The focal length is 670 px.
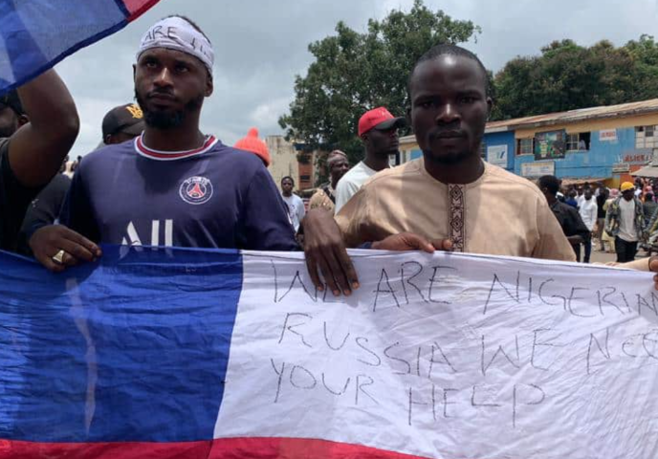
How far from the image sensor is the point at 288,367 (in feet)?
6.45

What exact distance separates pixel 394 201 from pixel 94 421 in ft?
3.68

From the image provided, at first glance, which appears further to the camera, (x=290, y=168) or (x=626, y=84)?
(x=290, y=168)

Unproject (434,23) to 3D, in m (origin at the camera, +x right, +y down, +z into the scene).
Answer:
(5.43, -10.60, 34.36)

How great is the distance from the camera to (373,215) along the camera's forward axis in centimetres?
222

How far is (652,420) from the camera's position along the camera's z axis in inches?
78.3

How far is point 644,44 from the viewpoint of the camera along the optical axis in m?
46.8

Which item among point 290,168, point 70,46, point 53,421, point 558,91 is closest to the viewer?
point 70,46

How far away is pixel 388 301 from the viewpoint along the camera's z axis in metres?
2.06

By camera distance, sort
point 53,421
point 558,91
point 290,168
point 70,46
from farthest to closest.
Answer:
point 290,168, point 558,91, point 53,421, point 70,46

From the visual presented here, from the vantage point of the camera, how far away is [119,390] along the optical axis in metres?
1.94

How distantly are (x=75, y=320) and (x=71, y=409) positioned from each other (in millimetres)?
255

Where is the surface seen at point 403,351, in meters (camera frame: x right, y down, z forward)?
(0.22, 0.36, 2.01)

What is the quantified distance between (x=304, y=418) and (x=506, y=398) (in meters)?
0.58

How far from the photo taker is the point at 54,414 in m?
1.92

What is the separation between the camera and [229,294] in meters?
2.08

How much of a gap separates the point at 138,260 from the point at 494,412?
3.76 feet

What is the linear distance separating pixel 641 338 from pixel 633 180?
96.3 ft

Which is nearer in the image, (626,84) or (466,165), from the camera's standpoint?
(466,165)

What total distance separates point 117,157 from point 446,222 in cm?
108

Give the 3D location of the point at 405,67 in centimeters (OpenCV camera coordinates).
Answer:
(381, -812, 3353)

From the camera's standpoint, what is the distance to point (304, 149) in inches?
1468

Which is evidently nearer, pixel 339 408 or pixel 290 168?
pixel 339 408
